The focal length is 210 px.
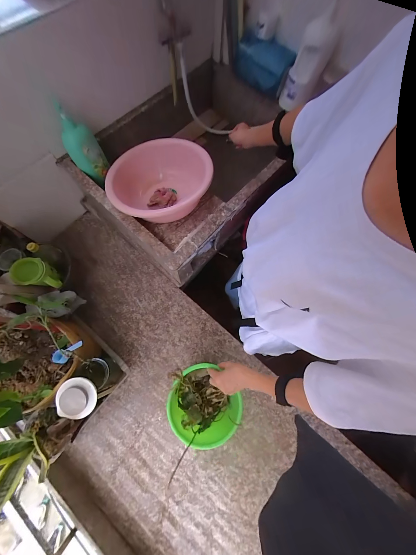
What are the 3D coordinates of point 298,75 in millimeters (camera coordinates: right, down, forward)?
(320, -717, 746)

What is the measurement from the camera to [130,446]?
2.335ft

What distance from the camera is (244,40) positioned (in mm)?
827

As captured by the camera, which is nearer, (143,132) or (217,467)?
(217,467)

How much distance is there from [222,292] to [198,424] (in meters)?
0.738

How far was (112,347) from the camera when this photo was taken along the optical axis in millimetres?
808

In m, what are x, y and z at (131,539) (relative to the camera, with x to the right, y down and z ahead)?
(-0.234, 0.805, 0.645)

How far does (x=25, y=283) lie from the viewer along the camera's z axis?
0.634 meters

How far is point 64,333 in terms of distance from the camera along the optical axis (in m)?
0.636

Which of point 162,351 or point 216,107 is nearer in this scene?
point 162,351

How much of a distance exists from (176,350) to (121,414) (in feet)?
0.916

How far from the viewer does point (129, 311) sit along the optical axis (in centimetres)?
84.1

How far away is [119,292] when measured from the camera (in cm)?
85.6

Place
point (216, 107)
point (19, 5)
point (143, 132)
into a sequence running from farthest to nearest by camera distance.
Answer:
point (216, 107)
point (143, 132)
point (19, 5)

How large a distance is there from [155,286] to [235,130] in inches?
24.54

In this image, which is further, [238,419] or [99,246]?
[99,246]

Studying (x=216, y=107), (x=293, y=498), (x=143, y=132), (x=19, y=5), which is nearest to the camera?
(x=293, y=498)

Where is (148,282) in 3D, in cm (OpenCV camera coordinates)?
(-24.6, 2.1, 87.5)

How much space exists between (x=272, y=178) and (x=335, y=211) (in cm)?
64.7

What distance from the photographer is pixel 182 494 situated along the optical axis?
67.6cm

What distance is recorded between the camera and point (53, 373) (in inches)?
24.01

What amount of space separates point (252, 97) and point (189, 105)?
29.2 centimetres

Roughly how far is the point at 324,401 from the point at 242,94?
1.171 meters
